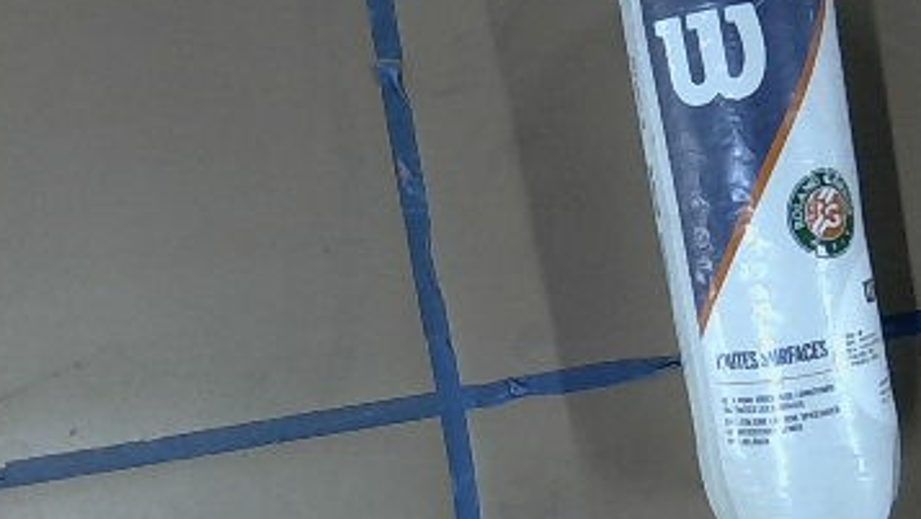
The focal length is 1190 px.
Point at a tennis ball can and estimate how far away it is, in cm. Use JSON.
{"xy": [764, 274], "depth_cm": 41.0}
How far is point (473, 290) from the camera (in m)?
0.47
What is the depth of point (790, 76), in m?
0.40
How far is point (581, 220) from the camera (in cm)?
47.2
